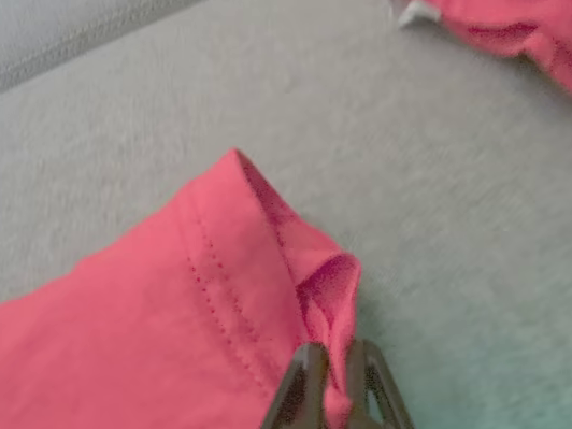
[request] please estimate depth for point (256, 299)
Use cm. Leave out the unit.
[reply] 12.0
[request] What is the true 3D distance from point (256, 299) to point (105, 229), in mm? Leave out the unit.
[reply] 77
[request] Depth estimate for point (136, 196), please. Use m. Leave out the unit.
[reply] 0.184
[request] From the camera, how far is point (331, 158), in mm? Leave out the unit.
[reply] 167
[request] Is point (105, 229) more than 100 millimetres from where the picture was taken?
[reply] yes
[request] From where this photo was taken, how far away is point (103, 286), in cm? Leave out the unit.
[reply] 13.7
